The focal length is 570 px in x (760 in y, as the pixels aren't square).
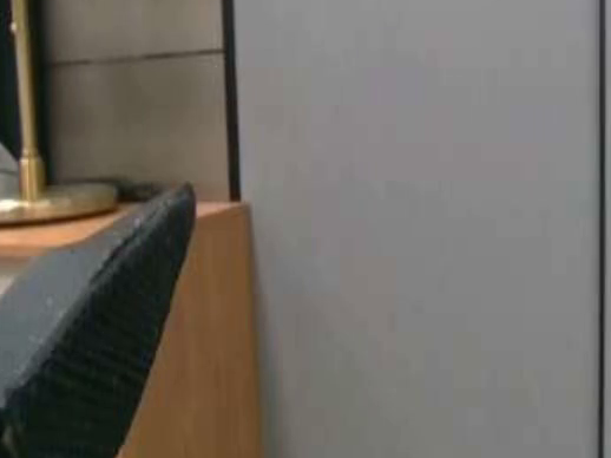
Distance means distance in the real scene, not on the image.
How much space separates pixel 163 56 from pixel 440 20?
18.54 inches

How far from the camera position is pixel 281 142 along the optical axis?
938 millimetres

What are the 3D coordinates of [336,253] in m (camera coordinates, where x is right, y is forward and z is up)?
(0.052, 0.927, -0.029)

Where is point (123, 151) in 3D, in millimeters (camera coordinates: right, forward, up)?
(-313, 1060, 103)

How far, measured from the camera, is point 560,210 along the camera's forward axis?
768 millimetres

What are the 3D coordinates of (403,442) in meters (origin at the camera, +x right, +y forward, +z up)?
(0.161, 0.932, -0.260)

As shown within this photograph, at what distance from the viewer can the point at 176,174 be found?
3.333 ft

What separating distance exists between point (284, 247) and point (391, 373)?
0.761ft

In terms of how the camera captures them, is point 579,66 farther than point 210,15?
No

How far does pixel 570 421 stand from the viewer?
808 mm

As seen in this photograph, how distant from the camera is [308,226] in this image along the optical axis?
941 millimetres

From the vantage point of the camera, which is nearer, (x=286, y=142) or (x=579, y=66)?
(x=579, y=66)

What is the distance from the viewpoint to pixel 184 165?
1.01 meters

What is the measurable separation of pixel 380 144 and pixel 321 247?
6.39 inches

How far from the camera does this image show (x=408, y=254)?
2.875 ft

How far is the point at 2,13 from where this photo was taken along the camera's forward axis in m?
1.05

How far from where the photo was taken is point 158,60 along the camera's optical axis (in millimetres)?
1003

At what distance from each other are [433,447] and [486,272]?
238 mm

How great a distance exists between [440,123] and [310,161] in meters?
0.21

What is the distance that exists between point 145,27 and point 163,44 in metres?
0.04

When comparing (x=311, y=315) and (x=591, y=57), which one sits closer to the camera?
(x=591, y=57)
